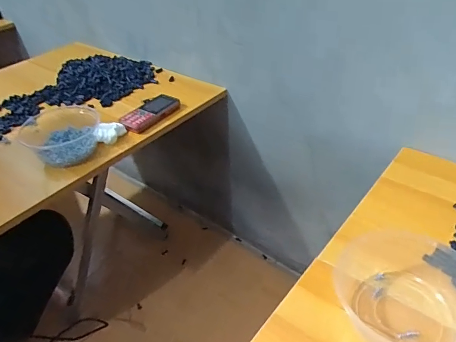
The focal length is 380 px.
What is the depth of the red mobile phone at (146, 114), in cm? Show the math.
Edge pixels: (126, 128), (174, 97)
True size across the view ≈ 11.7 cm
Size in pixels = sqrt((174 - 126)^2 + (128 - 97)^2) = 57 px
Depth = focal length * true size / size in pixels = 380 * 11.7 / 57 = 78.0 cm
